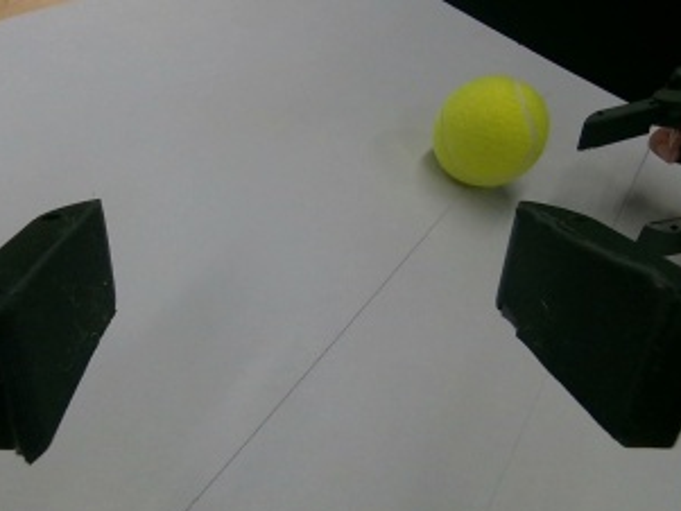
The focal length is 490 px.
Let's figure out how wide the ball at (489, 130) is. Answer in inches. About 2.6 inches across.
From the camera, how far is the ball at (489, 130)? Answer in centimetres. It's roughly 28.1 centimetres from the lens.
